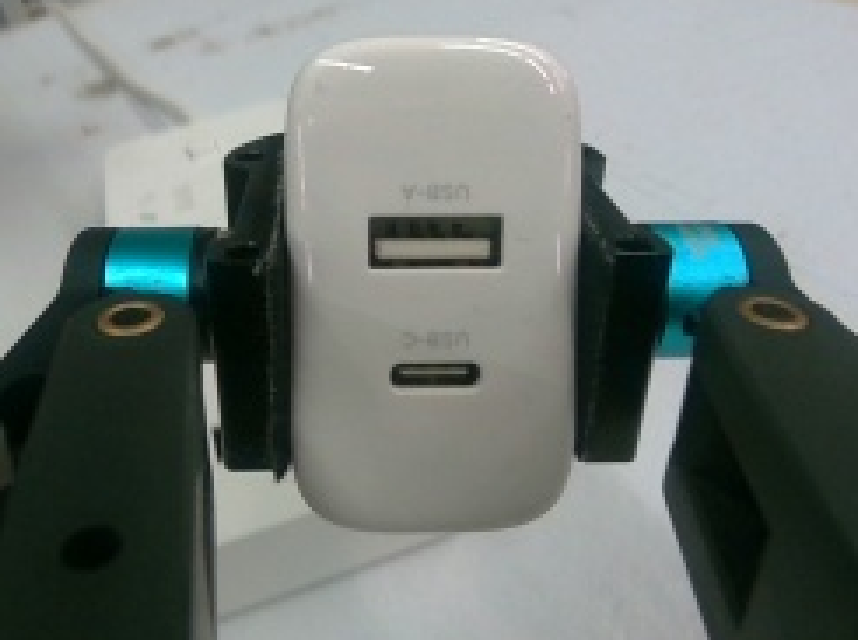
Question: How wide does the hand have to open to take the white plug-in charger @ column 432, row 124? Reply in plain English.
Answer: To fit around the white plug-in charger @ column 432, row 124, the fingers should spread 0.033 m.

